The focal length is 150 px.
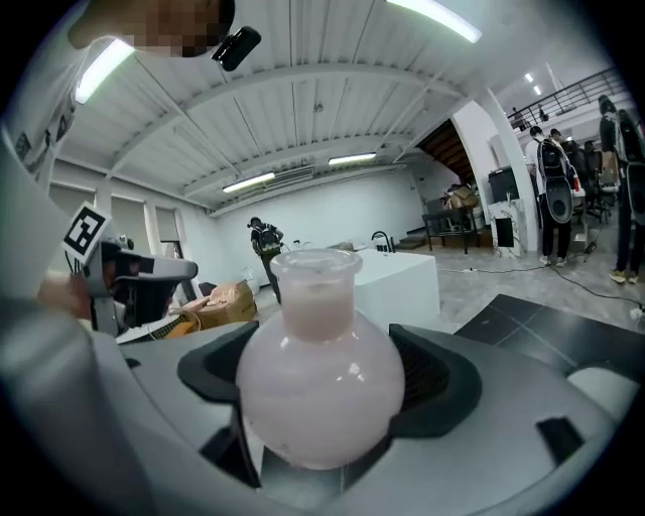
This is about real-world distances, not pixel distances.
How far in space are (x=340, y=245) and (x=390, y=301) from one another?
290.7cm

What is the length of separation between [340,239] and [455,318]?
346.8 cm

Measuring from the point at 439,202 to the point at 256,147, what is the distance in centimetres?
394.3

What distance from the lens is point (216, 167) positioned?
2335mm

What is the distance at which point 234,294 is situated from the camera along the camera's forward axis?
6.944 feet

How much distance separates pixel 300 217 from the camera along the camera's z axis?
414.2 cm

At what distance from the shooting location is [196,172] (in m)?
2.187

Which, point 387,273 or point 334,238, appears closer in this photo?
point 387,273

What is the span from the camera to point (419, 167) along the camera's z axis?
417.9 cm

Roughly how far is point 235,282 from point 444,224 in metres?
4.336

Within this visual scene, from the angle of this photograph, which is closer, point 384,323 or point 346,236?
point 384,323

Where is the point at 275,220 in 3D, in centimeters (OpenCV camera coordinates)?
(-128.3, -88.3, 409.3)

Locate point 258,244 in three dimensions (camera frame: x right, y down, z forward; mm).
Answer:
(-1058, -124, 2434)

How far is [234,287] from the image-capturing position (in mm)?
2204

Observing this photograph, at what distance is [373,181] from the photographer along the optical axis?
4.200 meters

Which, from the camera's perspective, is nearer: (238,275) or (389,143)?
(389,143)

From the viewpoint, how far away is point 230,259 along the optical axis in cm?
407.5

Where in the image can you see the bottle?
(319, 387)
